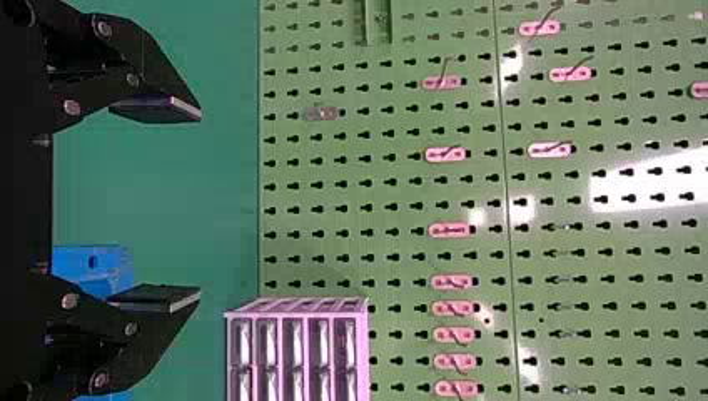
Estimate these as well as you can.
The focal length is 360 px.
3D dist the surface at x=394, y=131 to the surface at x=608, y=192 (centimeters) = 42.3
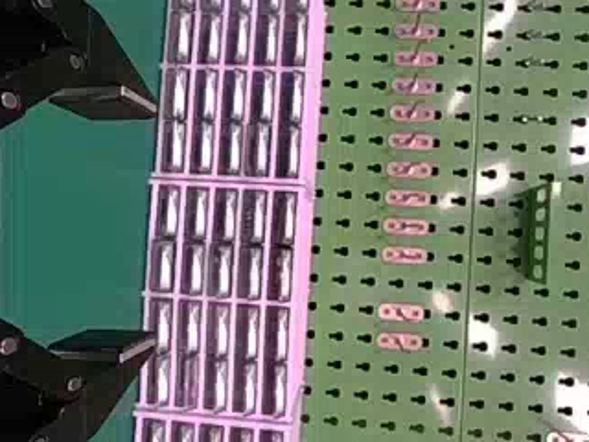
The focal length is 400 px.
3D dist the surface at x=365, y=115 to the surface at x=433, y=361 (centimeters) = 44.8
